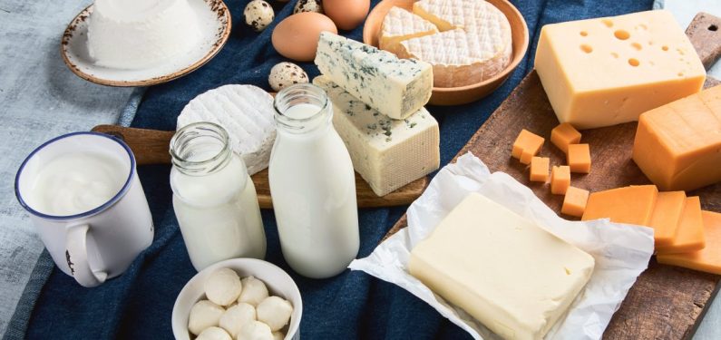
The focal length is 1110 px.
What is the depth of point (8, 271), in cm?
91.7
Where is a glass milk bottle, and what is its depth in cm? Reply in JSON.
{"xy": [312, 184], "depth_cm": 80.8}
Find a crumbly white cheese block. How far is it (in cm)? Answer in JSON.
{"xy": [384, 140], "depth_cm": 89.8}
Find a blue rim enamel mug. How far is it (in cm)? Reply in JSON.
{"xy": [97, 225], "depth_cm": 84.4}
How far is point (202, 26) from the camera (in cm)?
109.0
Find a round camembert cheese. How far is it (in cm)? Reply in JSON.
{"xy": [238, 120], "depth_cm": 95.6}
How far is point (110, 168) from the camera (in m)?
0.87
